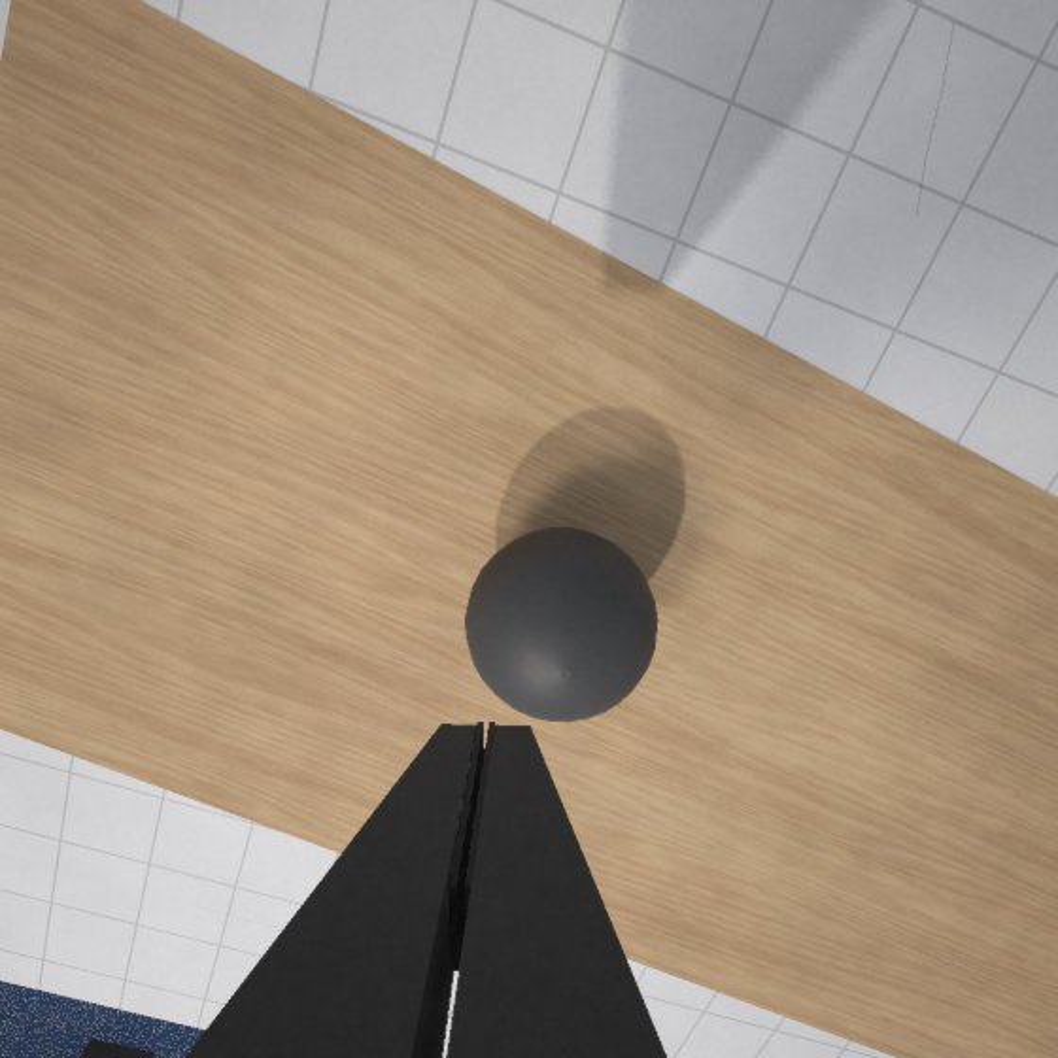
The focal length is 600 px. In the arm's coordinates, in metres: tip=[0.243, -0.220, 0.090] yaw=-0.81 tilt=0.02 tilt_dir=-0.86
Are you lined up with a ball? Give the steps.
Ball: pixel (562, 624)
Spot straight below the gripper: (502, 617)
Gap right in the picture ≈ 0.016 m
Gap up in the picture ≈ 0.000 m
Picture right, in the arm's axes = (cos(yaw), sin(yaw)) = (cos(-0.81), sin(-0.81)) = (0.689, -0.724)
Picture up, in the arm's axes = (-sin(yaw), cos(yaw)) = (0.724, 0.689)
Move = gap right × picture right + gap up × picture up = 0.016 × (0.689, -0.724) + 0.000 × (0.724, 0.689) = (0.011, -0.012) m
Goal = tip + move = (0.243, -0.220) + (0.011, -0.012) = (0.254, -0.232) m
Length of the move = √(0.011² + (-0.012)²) = 0.016 m
Lined up (within 0.02 m)? 0.016 < 0.02, so yes
